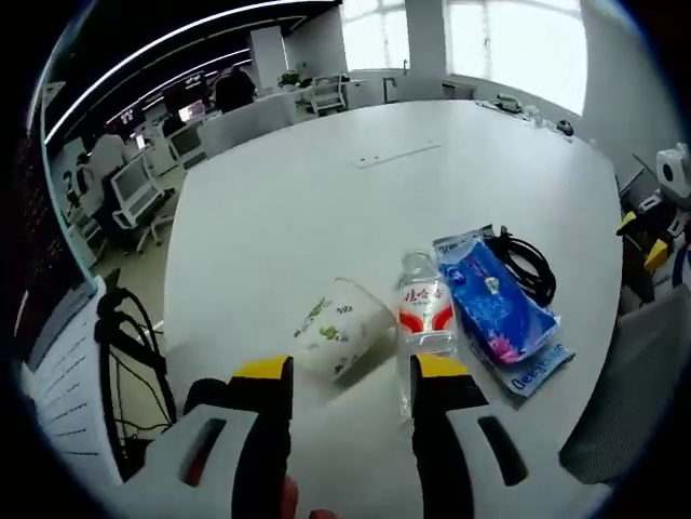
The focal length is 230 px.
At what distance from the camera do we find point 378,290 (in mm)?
255

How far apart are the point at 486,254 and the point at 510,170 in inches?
15.44

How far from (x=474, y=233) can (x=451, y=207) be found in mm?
97

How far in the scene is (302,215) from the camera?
14.46 inches

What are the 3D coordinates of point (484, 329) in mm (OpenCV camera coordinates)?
(120, 65, 175)

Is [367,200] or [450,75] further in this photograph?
[450,75]

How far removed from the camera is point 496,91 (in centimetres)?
162.3

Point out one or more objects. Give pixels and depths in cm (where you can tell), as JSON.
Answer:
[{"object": "paper cup", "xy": [340, 337], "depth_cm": 16.4}, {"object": "water bottle", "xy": [423, 324]}]

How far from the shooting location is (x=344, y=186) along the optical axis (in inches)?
16.47

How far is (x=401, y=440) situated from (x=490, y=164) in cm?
57.4

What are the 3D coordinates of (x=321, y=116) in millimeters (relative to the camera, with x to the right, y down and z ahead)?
(-444, -1998, 2778)

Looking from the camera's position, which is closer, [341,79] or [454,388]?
[454,388]

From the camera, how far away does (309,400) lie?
17.8cm

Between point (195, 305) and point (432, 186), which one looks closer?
point (195, 305)

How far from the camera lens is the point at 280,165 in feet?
1.750

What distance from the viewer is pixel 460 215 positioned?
330 millimetres

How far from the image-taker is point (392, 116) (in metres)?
0.784

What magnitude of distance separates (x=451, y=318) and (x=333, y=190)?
0.320m
